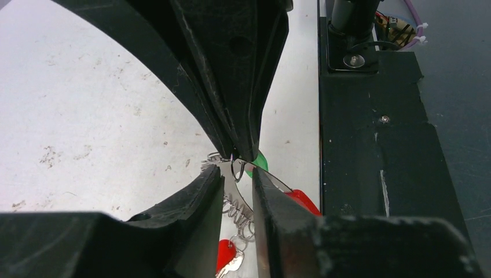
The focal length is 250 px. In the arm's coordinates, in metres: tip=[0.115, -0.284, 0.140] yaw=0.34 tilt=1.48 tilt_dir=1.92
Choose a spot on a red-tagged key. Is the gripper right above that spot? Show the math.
Red-tagged key: at (227, 250)
Where the gripper would land: (235, 170)
Offset right in the image ≈ -0.021 m
Offset up in the image ≈ -0.020 m
Image right, in the arm's axes = (cos(yaw), sin(yaw)) = (cos(0.34), sin(0.34)) = (0.943, 0.333)
Image up, in the arm's axes = (-sin(yaw), cos(yaw)) = (-0.333, 0.943)
Move = offset right × image right + offset up × image up = -0.021 × (0.943, 0.333) + (-0.020) × (-0.333, 0.943) = (-0.013, -0.026) m
Goal = tip + move = (0.115, -0.284) + (-0.013, -0.026) = (0.102, -0.310) m
Length of the move = √((-0.013)² + (-0.026)²) = 0.029 m
Lined up (within 0.02 m)? 0.029 ≥ 0.02, so no
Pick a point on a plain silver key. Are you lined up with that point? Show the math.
Plain silver key: at (232, 266)
Where the gripper would land: (235, 170)
Offset right in the image ≈ -0.016 m
Offset up in the image ≈ -0.034 m
Image right, in the arm's axes = (cos(yaw), sin(yaw)) = (cos(0.34), sin(0.34)) = (0.943, 0.333)
Image up, in the arm's axes = (-sin(yaw), cos(yaw)) = (-0.333, 0.943)
Move = offset right × image right + offset up × image up = -0.016 × (0.943, 0.333) + (-0.034) × (-0.333, 0.943) = (-0.004, -0.037) m
Goal = tip + move = (0.115, -0.284) + (-0.004, -0.037) = (0.111, -0.321) m
Length of the move = √((-0.004)² + (-0.037)²) = 0.037 m
Lined up (within 0.02 m)? 0.037 ≥ 0.02, so no
